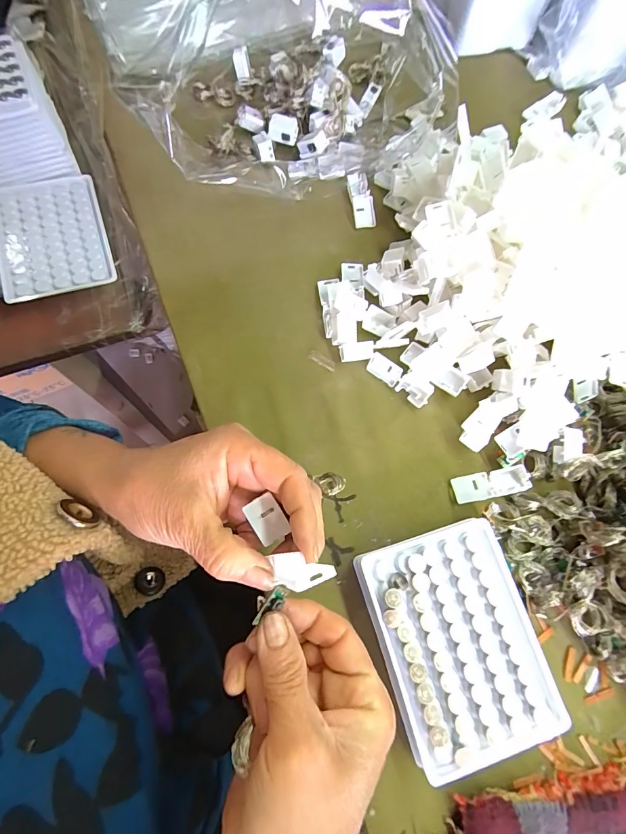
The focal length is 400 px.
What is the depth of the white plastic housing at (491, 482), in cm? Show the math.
Endpoints: (453, 493), (530, 475)
Physical size ≈ 6.0 cm
Apparent size = √((530 − 453)² + (493 − 475)²) = 79 px
Distance from the camera = focal length × physical size ÷ apparent size = 400 × 6.0 ÷ 79 = 30.4 cm
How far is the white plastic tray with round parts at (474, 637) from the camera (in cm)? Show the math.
Endpoints: (412, 538), (501, 761)
Physical size ≈ 15.6 cm
Apparent size = √((501 − 412)² + (761 − 538)²) = 240 px
Distance from the camera = focal length × physical size ÷ apparent size = 400 × 15.6 ÷ 240 = 26.0 cm
